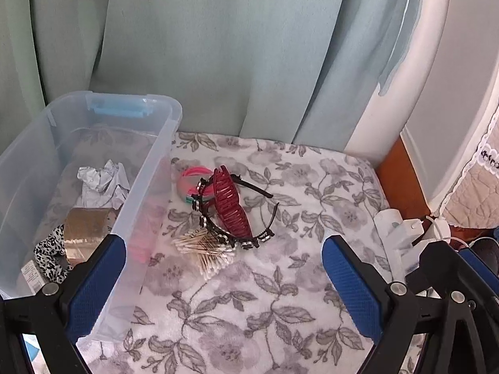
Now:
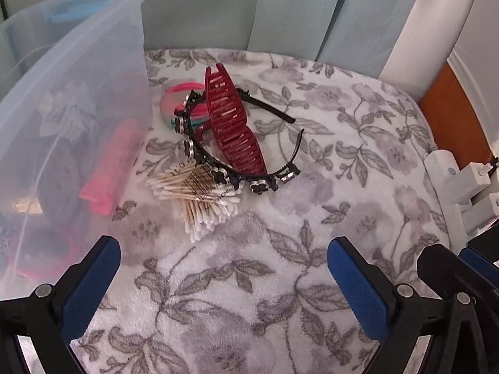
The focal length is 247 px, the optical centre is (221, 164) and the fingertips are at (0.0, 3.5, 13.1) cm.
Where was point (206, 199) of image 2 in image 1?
[213, 253]
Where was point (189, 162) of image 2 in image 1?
[202, 229]
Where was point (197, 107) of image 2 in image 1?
[205, 190]
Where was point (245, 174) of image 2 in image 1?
[238, 237]
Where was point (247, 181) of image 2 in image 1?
[239, 242]
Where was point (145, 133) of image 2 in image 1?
[166, 204]
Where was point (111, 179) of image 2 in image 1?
[145, 238]
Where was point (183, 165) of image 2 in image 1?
[197, 231]
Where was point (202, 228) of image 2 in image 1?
[211, 271]
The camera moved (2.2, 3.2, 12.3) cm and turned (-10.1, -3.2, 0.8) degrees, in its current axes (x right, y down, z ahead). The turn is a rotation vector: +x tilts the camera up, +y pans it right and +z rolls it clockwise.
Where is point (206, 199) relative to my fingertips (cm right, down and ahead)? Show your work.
Match in image 1: (213, 253)
Lens distortion: small
With the camera's turn undone = (213, 253) rotated by (10.1, 3.2, -0.8) degrees = (228, 206)
Disparity in x = 228 - 206 = 22 px
Pixels from centre = 228 - 221 = 7 px
Depth = (focal length * move right - pixels from centre * move ahead) / disparity = (247 * 2.2 - 7 * 12.3) / 22 = (543.4 - 86.1) / 22 = 457.3 / 22 = 20.8 cm
Right of the camera = (x - centre x) * depth / focal length = (206 - 221) * 20.8 / 247 = -1.3 cm
Down from the camera = (y - centre y) * depth / focal length = (199 - 164) * 20.8 / 247 = 2.9 cm
From the fingertips = (right, down, depth) - fingertips = (-1.3, 2.9, 20.8) - (0.0, 3.5, 13.1) = (-1.3, -0.6, 7.7) cm
Would the fingertips close on that exact spot? no
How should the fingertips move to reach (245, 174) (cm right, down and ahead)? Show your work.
Match in image 1: (238, 237)
Lens distortion: too large to triangulate
Depth ~ 21.3 cm
Right of the camera = (x - centre x) * depth / focal length = (245 - 221) * 21.3 / 247 = 2.1 cm
Down from the camera = (y - centre y) * depth / focal length = (174 - 164) * 21.3 / 247 = 0.9 cm
From the fingertips = (right, down, depth) - fingertips = (2.1, 0.9, 21.3) - (0.0, 3.5, 13.1) = (2.1, -2.6, 8.2) cm
Would the fingertips close on that exact spot? no
